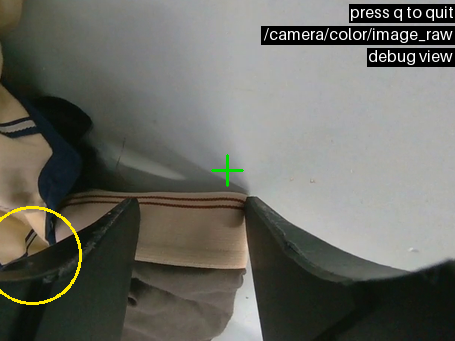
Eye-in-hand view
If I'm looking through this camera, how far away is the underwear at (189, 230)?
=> 148 millimeters
